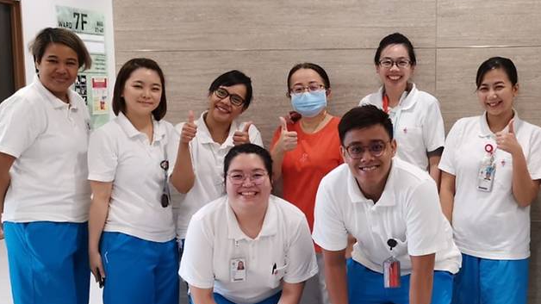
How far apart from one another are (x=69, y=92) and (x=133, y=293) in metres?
0.97

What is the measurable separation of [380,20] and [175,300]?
1700 mm

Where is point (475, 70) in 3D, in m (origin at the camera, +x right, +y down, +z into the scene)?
(0.98, -0.39, 3.12)

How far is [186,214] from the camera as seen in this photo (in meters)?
3.22

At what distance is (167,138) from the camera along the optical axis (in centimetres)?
320

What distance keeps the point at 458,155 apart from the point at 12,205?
6.39ft

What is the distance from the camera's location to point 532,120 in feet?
10.0

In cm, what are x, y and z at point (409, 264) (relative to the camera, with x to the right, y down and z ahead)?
(52, 42, 243)

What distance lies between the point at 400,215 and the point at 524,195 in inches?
28.2

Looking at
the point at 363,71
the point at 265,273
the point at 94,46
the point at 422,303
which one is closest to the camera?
the point at 422,303

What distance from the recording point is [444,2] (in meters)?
3.14

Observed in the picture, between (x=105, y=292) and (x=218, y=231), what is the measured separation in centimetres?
70

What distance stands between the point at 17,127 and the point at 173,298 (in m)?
1.05

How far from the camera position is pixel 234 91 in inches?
125

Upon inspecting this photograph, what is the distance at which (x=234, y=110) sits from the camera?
3206 millimetres

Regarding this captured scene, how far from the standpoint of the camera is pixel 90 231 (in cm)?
300

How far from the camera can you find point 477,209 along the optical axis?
2770 mm

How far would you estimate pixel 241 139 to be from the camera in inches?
122

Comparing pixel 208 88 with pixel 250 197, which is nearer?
pixel 250 197

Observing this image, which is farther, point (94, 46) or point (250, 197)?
point (94, 46)

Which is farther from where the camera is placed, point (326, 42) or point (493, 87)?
point (326, 42)

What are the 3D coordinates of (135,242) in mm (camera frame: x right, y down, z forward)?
(-606, 410, 3027)

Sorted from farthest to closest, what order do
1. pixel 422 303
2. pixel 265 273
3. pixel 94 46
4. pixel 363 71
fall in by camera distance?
pixel 94 46 → pixel 363 71 → pixel 265 273 → pixel 422 303
